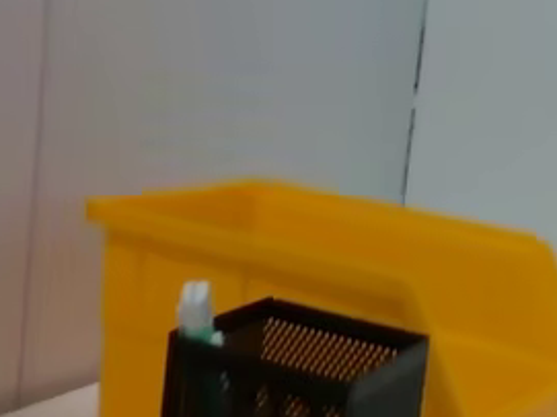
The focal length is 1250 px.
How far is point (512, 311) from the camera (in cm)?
63.2
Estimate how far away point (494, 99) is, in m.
0.96
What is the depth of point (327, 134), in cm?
89.0
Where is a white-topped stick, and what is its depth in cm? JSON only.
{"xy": [194, 317], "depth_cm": 42.9}
